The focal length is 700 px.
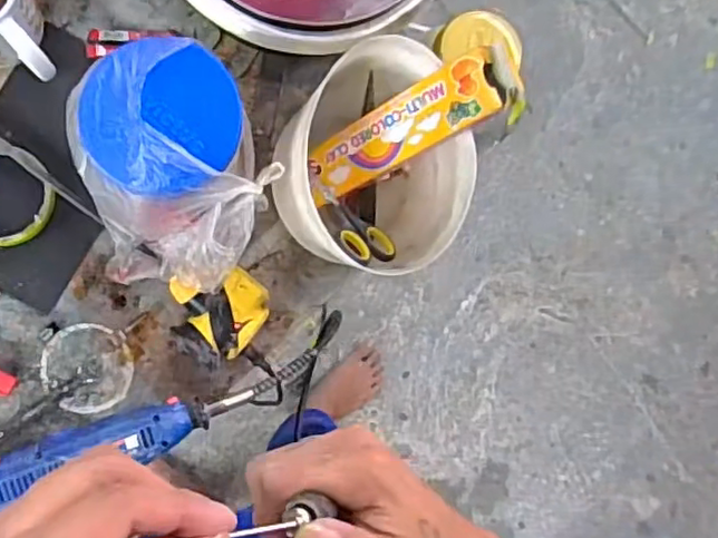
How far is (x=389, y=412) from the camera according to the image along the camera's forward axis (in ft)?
4.639

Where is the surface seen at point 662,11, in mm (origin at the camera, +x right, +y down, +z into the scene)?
(681, -583, 1632)

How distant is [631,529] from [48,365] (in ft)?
4.374

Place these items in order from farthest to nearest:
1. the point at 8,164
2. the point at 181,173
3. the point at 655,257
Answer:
the point at 655,257
the point at 8,164
the point at 181,173

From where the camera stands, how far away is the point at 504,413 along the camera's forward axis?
1.480 m

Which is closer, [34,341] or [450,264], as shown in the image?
[34,341]

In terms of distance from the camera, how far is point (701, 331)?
1613 mm

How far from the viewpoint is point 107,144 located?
486 mm

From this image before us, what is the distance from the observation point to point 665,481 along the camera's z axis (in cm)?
156.2

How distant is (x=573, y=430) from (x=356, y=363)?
0.487 metres

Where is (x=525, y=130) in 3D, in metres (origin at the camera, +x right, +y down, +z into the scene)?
(0.351, -0.295, 1.518)

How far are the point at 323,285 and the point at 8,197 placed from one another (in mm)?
289

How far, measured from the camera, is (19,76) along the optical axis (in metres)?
0.582

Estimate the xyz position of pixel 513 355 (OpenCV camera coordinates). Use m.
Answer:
(0.316, 0.179, 1.489)

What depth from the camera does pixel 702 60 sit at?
5.420 ft

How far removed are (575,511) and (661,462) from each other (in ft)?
0.748

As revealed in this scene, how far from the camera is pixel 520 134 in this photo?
152.0 cm

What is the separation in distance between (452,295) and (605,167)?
460 mm

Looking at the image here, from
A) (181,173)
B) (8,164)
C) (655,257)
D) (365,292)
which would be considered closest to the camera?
(181,173)

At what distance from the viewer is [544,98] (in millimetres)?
1572

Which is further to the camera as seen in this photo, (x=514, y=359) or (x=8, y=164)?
(x=514, y=359)

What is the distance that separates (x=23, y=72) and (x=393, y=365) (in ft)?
3.233

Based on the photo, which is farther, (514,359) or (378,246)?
(514,359)
